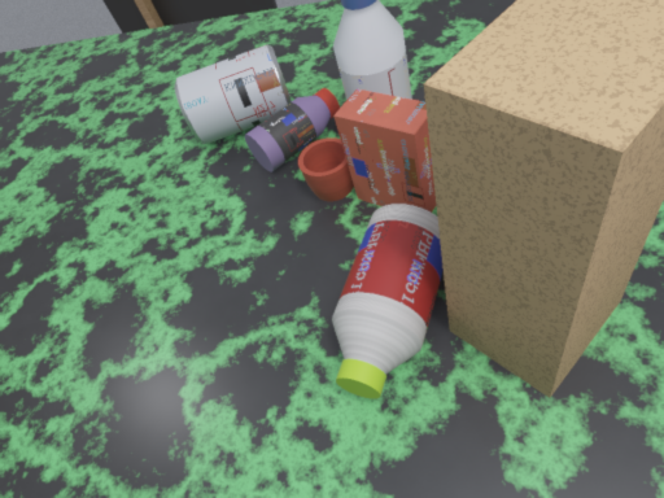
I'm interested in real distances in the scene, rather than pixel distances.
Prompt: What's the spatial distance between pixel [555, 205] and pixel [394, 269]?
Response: About 6 inches.

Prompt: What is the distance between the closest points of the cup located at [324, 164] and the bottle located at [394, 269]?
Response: About 3 inches.

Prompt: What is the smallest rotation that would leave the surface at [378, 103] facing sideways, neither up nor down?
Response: About 90 degrees.

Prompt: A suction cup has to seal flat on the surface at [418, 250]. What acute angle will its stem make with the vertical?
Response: About 35 degrees.

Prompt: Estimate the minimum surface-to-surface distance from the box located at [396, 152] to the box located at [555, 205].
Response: About 3 inches.

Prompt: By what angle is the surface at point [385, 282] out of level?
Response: About 9 degrees.

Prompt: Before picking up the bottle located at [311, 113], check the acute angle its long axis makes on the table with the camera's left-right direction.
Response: About 40 degrees.

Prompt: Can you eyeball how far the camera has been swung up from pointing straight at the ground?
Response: About 39 degrees.

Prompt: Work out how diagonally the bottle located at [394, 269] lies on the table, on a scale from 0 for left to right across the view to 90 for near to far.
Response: About 70 degrees.

